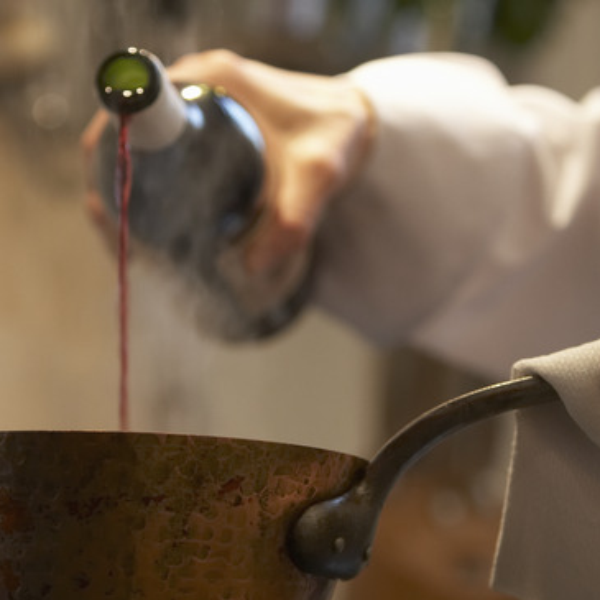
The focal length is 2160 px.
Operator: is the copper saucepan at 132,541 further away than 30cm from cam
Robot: Yes.
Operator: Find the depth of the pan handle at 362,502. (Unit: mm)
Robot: 782mm.
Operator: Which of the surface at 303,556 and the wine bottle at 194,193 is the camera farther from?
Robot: The wine bottle at 194,193.
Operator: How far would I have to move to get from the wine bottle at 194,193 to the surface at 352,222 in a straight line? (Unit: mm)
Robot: 201mm.
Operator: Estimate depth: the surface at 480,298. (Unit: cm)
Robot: 122.5cm.
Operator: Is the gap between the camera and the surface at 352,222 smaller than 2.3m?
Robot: Yes.
